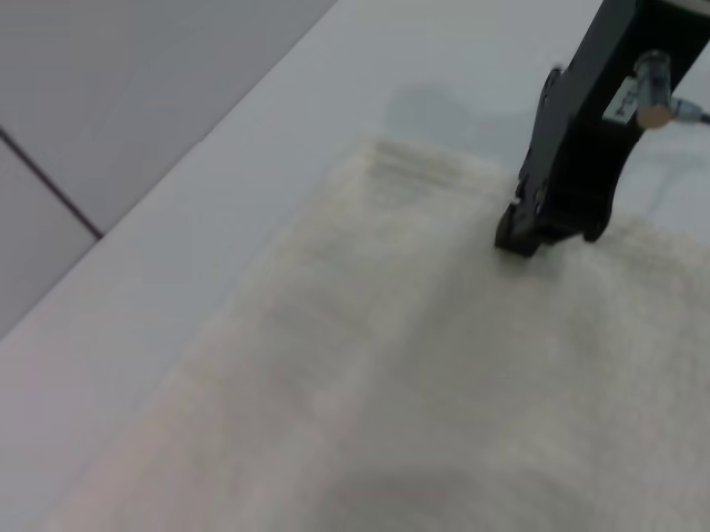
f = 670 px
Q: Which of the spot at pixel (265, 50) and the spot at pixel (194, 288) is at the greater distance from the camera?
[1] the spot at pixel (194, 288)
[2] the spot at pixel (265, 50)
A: [2] the spot at pixel (265, 50)
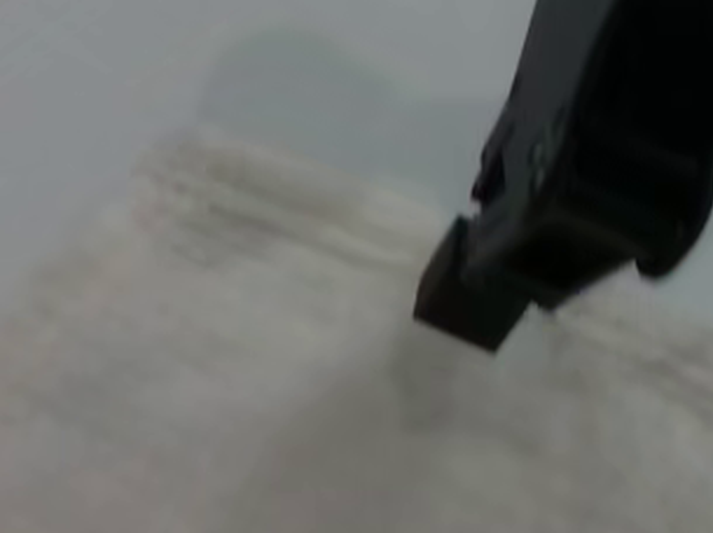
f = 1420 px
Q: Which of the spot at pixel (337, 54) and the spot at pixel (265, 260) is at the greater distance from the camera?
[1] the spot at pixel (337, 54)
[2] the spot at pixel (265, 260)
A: [1] the spot at pixel (337, 54)
